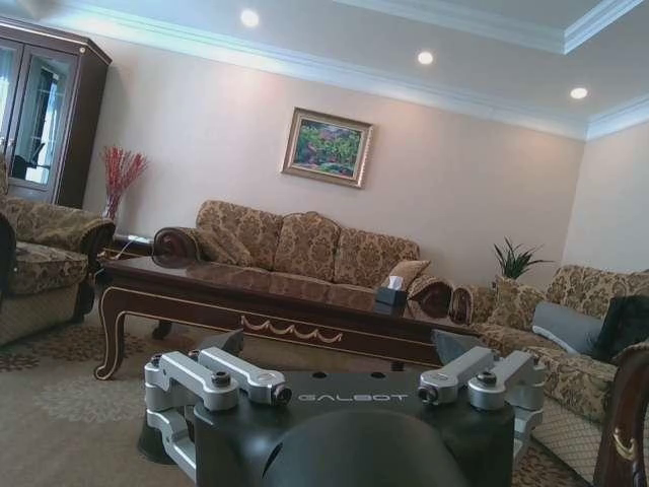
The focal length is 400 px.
Seen from the camera, which is farther off, pixel column 516, row 341 or pixel column 350, row 99?
Answer:
pixel column 350, row 99
Seen from the camera, which is farther off, pixel column 381, row 193 or pixel column 550, row 23?
Answer:
pixel column 381, row 193
Guess how far pixel column 95, row 19 is from the lens. Report lengths in centimetres.
Answer:
around 370 cm
From the camera, how far is pixel column 177, row 203, in centimetres?
Answer:
around 382 cm
From the camera, how far is pixel column 523, row 107, in centimetres?
Answer:
around 396 cm
